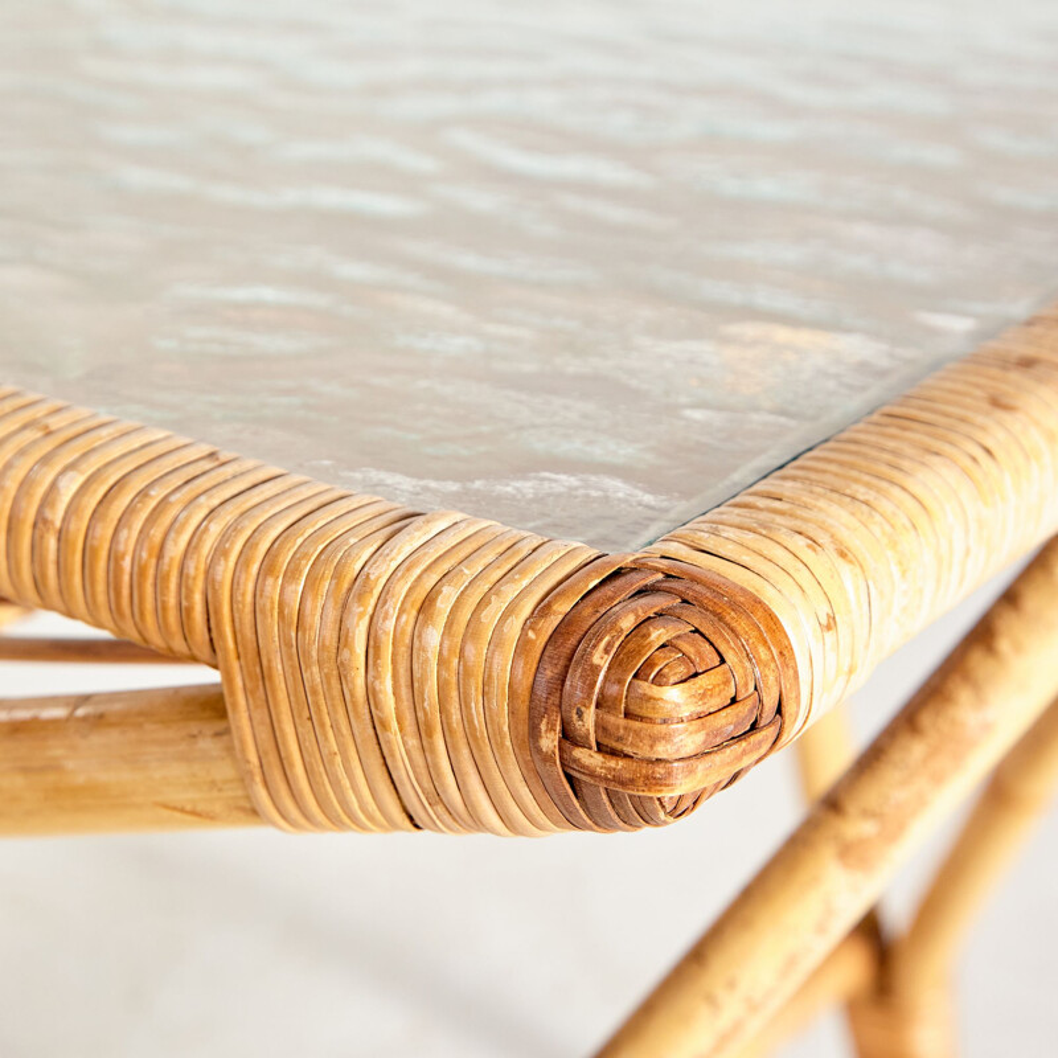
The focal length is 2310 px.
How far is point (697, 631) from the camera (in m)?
0.421
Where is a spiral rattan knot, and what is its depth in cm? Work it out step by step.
Location: (653, 691)
Edge pixels: (566, 817), (728, 582)
Size in pixels = sqrt((728 - 566)^2 + (817 - 582)^2) = 285 px
Physical size ≈ 5.2 cm
Distance = focal length * physical size / size in pixels = 2310 * 5.2 / 285 = 42.1 cm
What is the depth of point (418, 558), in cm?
45.2
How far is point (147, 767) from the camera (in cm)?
53.1
